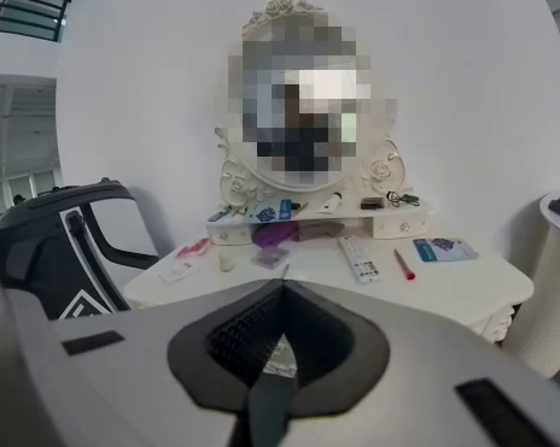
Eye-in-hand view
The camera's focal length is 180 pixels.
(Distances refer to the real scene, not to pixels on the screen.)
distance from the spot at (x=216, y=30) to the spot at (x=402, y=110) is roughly 29.1 inches
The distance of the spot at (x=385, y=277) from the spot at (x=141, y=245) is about 33.7 inches.
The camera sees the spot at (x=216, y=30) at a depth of 17.4 inches.
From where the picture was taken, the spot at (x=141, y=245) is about 26.4 inches away.
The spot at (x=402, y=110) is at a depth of 17.1 inches.
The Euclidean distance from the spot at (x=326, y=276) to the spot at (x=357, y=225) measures 10.3 inches.
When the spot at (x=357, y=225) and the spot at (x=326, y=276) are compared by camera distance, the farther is the spot at (x=357, y=225).
